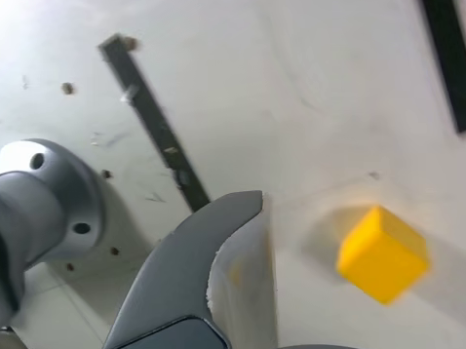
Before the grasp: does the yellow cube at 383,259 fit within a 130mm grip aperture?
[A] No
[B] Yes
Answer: [B]
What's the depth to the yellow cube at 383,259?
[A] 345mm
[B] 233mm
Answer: [B]
